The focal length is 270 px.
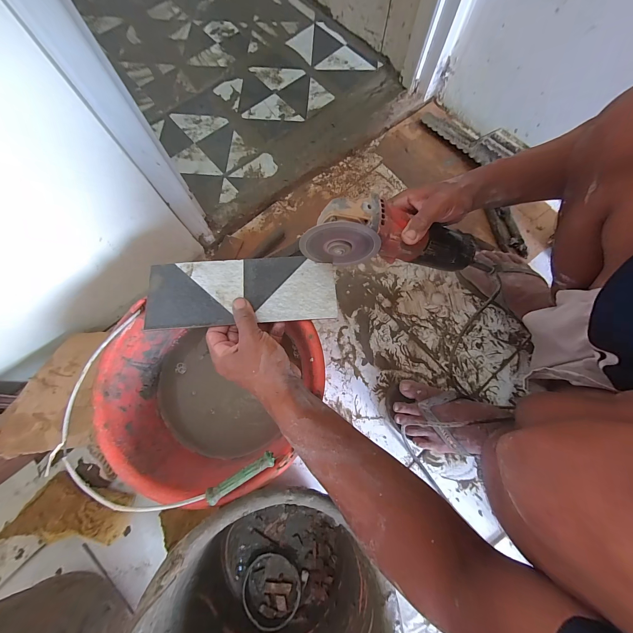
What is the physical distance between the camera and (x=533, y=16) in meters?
0.496

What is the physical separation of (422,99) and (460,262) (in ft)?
1.780

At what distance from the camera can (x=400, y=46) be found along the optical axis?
0.667 m

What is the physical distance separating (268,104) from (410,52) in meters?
0.359

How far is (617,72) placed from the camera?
0.491m

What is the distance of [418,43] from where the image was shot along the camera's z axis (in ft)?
2.086

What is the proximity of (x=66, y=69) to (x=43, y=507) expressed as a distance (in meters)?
0.586

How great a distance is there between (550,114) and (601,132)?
0.498 metres

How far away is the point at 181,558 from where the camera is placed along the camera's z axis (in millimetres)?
277

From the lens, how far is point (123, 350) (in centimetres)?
36.5

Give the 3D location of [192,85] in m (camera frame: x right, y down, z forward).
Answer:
(-0.324, -0.605, 0.717)

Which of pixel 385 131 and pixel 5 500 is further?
pixel 385 131

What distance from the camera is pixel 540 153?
13.32 inches

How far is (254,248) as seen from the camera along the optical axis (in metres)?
0.595

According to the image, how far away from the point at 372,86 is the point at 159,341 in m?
0.807

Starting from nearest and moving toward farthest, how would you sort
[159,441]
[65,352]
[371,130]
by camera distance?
[159,441], [65,352], [371,130]

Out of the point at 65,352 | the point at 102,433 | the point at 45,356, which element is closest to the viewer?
the point at 102,433

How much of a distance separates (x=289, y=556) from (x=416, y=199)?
58.5 centimetres

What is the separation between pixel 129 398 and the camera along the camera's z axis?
0.374 metres

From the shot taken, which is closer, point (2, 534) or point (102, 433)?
point (102, 433)

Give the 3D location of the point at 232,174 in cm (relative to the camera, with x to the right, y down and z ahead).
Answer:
(-19.6, -33.3, 64.4)

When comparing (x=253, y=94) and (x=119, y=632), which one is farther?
(x=253, y=94)

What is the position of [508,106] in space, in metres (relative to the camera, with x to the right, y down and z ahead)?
(0.427, -0.465, 0.608)
